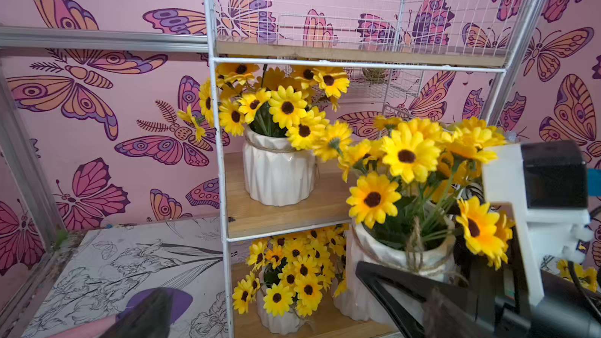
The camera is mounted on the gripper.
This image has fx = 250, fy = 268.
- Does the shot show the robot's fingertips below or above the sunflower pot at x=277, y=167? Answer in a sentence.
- In the shot, the robot's fingertips are below the sunflower pot at x=277, y=167.
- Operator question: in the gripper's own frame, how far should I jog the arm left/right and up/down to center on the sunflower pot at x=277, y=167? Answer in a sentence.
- To line the gripper up with the sunflower pot at x=277, y=167 in its own frame, it should move 2.2 centimeters to the left and 4.5 centimeters down.
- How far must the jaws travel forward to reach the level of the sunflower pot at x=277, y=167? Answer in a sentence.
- Along the tool axis, the sunflower pot at x=277, y=167 sits beyond the tool tip by 18.3 centimeters.
